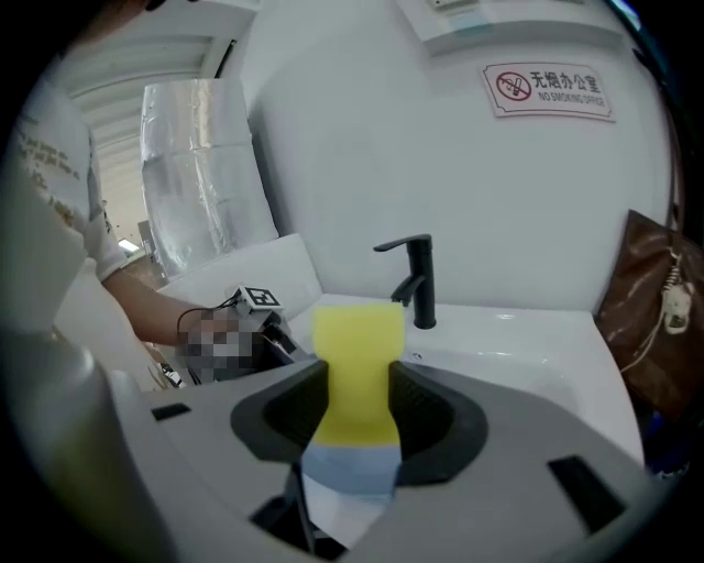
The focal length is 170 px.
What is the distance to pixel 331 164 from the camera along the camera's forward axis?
392 mm

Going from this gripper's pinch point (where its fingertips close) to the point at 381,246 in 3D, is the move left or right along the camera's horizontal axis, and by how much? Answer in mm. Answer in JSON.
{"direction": "right", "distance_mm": 41}

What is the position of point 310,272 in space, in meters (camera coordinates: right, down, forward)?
(-0.160, -0.027, 0.557)

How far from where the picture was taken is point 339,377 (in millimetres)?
103

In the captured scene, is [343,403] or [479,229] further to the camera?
[479,229]

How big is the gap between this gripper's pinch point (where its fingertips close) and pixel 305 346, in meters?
0.295

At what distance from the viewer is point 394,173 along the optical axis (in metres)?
0.321

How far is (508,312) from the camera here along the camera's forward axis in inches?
10.22

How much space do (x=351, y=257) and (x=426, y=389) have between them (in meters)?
0.442

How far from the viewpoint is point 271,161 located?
1.687 ft

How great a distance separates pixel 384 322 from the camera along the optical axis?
0.108 m

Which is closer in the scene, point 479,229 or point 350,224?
point 479,229

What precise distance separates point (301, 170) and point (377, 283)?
0.425m

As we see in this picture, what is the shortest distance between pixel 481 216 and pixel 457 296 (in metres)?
0.182

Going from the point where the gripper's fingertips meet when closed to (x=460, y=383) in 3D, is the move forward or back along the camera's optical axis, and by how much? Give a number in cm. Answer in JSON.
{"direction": "back", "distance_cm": 4.5}

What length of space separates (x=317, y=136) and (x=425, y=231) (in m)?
0.396

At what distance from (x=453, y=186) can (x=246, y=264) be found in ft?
1.746

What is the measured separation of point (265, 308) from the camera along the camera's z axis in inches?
9.78

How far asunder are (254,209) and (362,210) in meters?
0.347

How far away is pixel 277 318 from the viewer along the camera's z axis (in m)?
0.260

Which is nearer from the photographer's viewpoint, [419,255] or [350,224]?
[419,255]

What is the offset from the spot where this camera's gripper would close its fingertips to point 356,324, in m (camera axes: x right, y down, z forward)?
(0.007, -0.022, 0.004)

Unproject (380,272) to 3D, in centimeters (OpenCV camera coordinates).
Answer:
(6.3, -2.1, 45.3)

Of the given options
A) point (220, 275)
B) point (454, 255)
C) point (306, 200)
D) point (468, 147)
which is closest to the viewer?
point (468, 147)

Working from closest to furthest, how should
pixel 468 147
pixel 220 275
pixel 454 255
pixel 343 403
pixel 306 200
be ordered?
pixel 343 403 → pixel 468 147 → pixel 454 255 → pixel 220 275 → pixel 306 200

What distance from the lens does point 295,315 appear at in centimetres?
50.8

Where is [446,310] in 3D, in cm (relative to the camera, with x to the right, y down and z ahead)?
(19.3, 6.7, 33.3)
